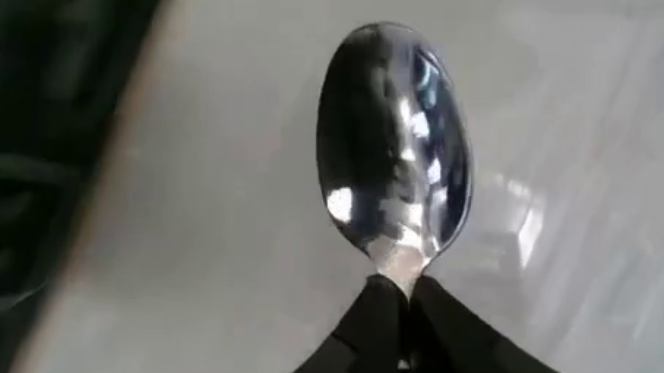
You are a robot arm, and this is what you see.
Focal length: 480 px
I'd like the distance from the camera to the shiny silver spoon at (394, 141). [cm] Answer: 12.9cm
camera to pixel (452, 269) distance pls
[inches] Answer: 5.7in
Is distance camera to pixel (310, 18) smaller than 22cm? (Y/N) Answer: Y
